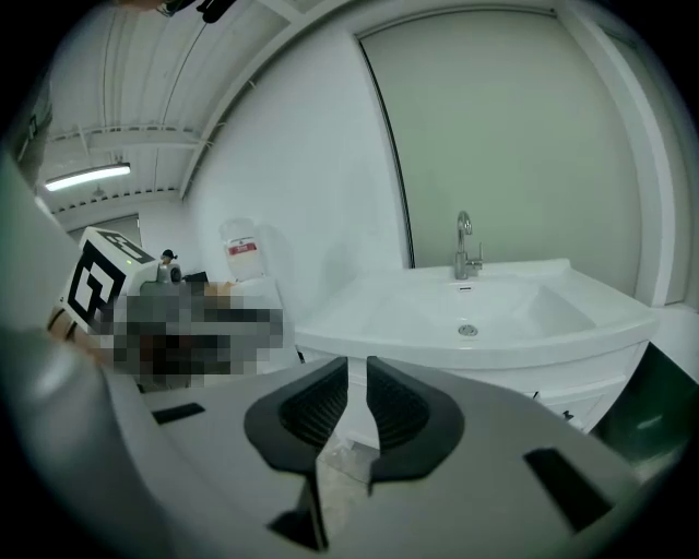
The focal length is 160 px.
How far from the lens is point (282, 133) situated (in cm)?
85.8

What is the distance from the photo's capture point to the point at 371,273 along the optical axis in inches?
33.96

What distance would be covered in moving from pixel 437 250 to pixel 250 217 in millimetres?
1422

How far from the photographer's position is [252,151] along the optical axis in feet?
3.364

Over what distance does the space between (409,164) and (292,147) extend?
72.3 cm

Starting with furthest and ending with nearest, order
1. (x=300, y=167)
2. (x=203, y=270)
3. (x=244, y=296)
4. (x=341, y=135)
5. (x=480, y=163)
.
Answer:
(x=203, y=270) > (x=244, y=296) > (x=300, y=167) > (x=341, y=135) > (x=480, y=163)

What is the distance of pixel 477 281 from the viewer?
53.5 centimetres

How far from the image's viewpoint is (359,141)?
2.219ft

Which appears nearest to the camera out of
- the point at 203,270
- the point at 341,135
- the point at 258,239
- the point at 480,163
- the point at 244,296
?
the point at 480,163

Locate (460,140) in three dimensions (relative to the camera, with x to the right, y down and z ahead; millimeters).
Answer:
(529, -668, 580)

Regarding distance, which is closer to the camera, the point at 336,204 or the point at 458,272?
the point at 458,272

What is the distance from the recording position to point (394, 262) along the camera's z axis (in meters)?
0.786

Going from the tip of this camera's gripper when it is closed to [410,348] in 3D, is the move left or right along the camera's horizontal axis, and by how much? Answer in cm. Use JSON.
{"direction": "right", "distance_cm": 11.0}

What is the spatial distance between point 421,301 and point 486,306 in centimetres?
24.9

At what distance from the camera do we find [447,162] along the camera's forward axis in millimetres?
650

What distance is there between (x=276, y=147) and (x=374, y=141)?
716mm

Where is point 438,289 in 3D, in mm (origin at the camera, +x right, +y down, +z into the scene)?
(341, 50, 606)

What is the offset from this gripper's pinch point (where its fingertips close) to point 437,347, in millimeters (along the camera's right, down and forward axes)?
(151, 65, 141)

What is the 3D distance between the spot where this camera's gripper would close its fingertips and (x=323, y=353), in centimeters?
35.4

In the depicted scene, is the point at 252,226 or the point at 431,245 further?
the point at 252,226

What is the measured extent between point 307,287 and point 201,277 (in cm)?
259.0

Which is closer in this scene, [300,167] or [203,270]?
[300,167]

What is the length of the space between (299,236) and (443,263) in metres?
0.868

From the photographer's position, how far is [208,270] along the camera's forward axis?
7.286 ft

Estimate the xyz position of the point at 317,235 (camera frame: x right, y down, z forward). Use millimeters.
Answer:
(-204, -249, 952)

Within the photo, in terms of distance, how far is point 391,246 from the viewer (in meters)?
0.771

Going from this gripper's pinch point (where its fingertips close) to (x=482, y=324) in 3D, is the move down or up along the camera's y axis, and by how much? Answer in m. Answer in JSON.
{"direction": "down", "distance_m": 0.113}
